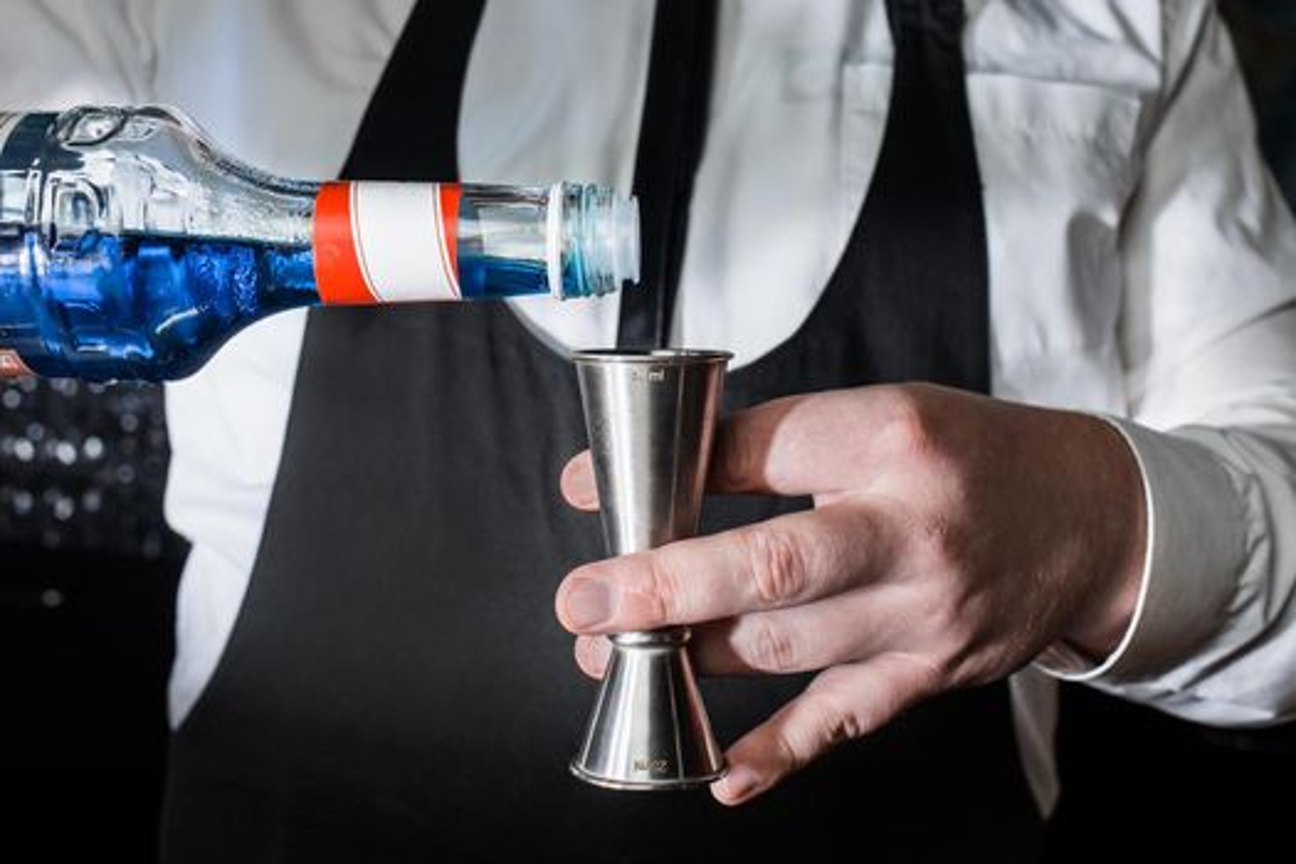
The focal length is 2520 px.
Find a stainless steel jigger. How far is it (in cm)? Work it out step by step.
Pixel: (635, 519)
Opposite edges: (650, 351), (650, 786)
Span in the image = 786 − 351 = 435 px
Physical span ≈ 11.4 cm
Distance from the camera = focal length × physical span ÷ span in the image = 2520 × 11.4 ÷ 435 = 66.0 cm
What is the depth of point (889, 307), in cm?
92.0
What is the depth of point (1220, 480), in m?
0.828
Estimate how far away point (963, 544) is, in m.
0.719
